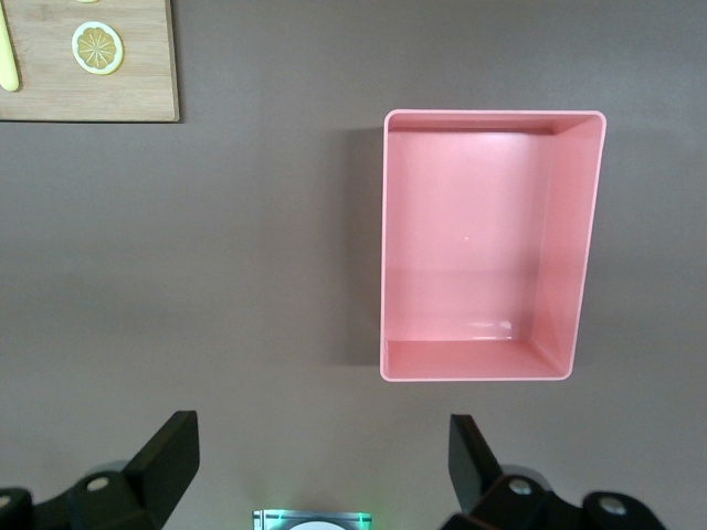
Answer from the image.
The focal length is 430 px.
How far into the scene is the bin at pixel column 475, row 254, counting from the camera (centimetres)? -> I'd say 59.0 centimetres.
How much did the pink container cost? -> The photo can't tell me what the pink container cost.
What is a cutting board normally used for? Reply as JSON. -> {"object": "cutting board", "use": "providing a surface for chopping and slicing food"}
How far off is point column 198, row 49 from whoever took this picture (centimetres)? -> The depth is 52.4 centimetres.
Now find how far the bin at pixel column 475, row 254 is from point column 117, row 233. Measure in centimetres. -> Roughly 49.2 centimetres.
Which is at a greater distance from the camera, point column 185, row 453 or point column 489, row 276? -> The more distant is point column 489, row 276.
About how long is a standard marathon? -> A standard marathon is about 42.2 kilometres long.
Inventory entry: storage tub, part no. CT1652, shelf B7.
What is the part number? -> CT1652
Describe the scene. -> A pink, empty rectangular bin sits on a plain grey surface, seen from above. A wooden board with a citrus slice on it is in the top left corner. Two black gripper fingers reach in from the bottom, with part of a device showing a greenish glow between them.
